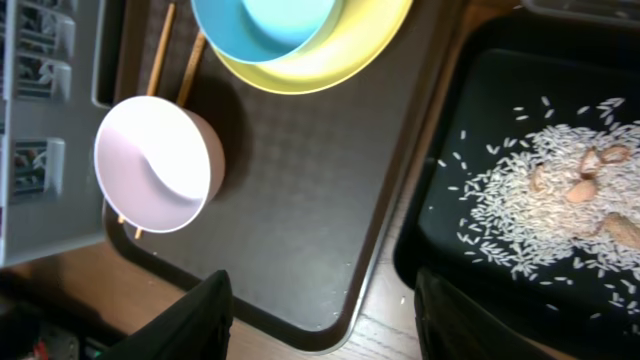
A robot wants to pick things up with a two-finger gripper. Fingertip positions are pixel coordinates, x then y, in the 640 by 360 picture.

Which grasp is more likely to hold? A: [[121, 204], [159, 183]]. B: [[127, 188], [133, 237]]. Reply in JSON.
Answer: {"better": "A", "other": "finger_hits_object"}

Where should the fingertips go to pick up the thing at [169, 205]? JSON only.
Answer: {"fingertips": [[177, 188], [182, 239]]}

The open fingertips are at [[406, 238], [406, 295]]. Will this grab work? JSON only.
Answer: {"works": true}

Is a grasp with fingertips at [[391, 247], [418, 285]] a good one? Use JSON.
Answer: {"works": true}

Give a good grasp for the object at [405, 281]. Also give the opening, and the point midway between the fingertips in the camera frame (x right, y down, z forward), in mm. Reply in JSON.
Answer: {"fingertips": [[389, 246], [422, 283]], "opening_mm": 39, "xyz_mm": [71, 69, 259]}

